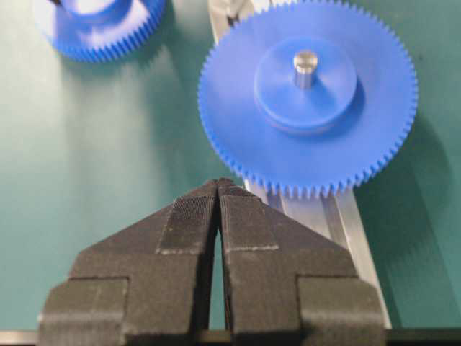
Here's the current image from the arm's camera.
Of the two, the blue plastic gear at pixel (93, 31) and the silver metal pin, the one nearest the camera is the silver metal pin.
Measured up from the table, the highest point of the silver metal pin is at 80 mm.
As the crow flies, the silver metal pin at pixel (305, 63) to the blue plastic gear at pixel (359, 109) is 42 mm.
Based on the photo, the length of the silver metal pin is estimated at 20 mm.
